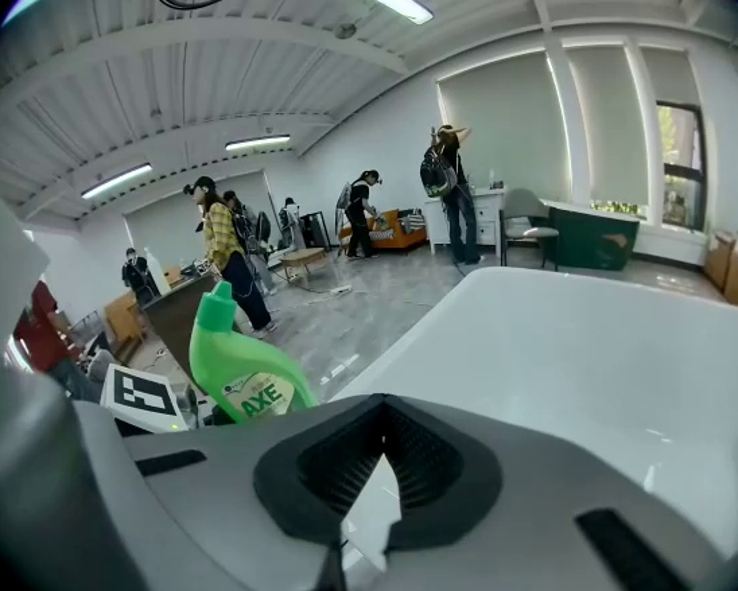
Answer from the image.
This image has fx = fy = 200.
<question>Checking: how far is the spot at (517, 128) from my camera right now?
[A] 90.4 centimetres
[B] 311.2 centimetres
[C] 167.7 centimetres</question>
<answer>[C]</answer>
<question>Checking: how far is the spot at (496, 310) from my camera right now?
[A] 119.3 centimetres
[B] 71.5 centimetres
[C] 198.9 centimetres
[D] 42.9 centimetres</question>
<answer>[D]</answer>
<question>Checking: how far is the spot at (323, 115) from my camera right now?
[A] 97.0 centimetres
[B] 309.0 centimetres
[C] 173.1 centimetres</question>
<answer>[B]</answer>
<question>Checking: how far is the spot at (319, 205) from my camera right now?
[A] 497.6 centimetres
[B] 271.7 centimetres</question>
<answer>[A]</answer>
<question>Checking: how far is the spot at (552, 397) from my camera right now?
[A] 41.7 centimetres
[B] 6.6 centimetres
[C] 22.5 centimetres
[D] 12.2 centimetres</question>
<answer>[C]</answer>
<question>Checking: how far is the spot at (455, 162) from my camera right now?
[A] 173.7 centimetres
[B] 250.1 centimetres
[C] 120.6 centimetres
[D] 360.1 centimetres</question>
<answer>[A]</answer>
